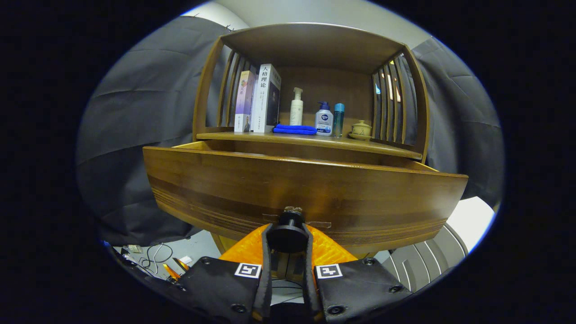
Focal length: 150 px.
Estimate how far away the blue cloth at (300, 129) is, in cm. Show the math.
Physical size ≈ 12.7 cm
Edge pixels: (273, 128), (316, 130)
Apparent size = √((316 - 273)² + (130 - 128)²) = 43 px
Distance from the camera = focal length × physical size / apparent size = 150 × 12.7 / 43 = 44.3 cm
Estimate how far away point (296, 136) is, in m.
0.32
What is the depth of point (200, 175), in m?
0.14
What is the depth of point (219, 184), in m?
0.14
